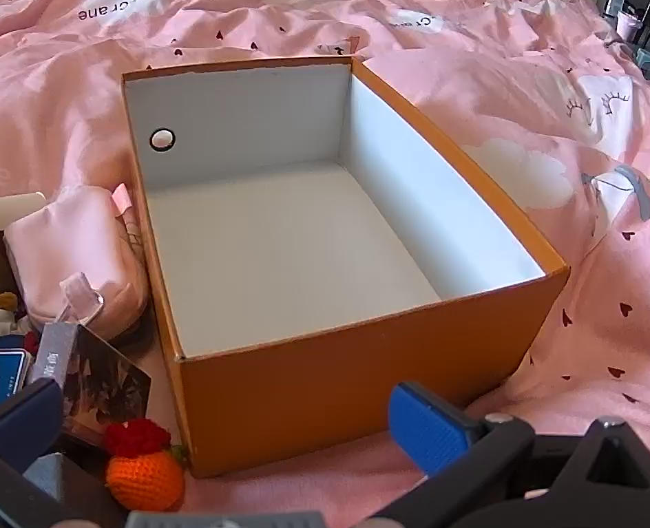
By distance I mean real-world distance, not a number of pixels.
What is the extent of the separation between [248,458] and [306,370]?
3.11 inches

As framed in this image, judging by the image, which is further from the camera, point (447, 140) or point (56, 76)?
point (56, 76)

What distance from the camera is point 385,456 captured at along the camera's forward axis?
0.984 ft

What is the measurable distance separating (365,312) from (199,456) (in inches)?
7.01

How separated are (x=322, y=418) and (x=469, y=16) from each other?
950mm

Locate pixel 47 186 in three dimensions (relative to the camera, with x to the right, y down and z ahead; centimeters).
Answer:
(-24.7, -7.1, 41.2)

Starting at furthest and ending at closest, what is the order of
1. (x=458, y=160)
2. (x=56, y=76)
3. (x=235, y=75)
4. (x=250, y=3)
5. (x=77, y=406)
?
1. (x=250, y=3)
2. (x=56, y=76)
3. (x=235, y=75)
4. (x=458, y=160)
5. (x=77, y=406)

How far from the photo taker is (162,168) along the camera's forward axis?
0.454 metres

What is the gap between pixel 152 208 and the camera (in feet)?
1.438

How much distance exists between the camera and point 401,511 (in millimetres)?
64

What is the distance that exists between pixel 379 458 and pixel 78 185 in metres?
0.331

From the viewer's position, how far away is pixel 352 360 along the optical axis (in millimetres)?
237

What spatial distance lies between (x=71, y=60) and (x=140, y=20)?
255 millimetres

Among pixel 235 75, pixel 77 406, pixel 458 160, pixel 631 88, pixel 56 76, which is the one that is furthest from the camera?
pixel 631 88

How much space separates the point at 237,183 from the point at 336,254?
4.88 inches

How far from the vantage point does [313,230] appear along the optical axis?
444mm

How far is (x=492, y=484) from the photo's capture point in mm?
75

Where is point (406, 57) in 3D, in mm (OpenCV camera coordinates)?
(107, -249, 591)

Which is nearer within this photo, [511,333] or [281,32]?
[511,333]

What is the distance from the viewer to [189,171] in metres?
0.468

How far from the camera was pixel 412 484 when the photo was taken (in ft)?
0.948

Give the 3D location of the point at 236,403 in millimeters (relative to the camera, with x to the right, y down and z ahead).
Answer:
(-39, 64, 226)

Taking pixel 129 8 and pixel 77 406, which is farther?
pixel 129 8
